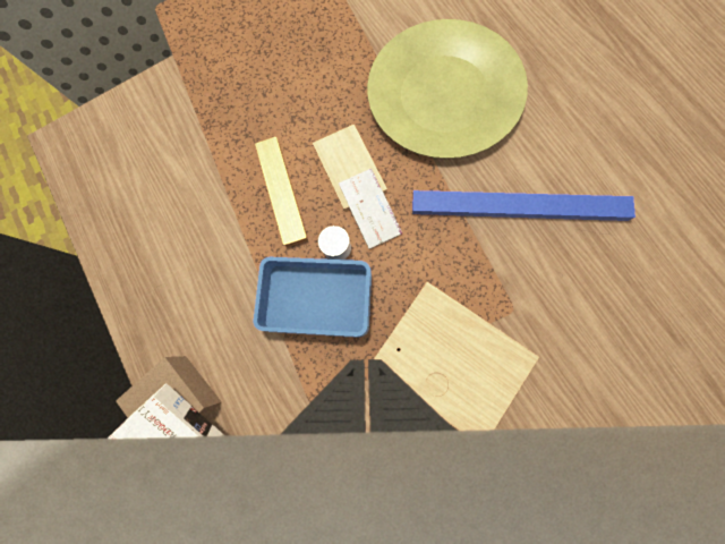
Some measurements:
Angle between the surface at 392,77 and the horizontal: 21 deg
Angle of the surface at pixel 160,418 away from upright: 69 deg
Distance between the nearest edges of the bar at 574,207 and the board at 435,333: 79mm
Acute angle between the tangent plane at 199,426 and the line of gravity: 0 deg
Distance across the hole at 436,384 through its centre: 23mm
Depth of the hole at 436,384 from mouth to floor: 3mm
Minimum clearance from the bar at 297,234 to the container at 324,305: 18mm
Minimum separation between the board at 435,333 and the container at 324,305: 21mm
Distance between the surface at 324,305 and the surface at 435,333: 120mm
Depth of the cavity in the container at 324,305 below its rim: 26mm
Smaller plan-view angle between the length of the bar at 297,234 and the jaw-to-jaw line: 74 deg
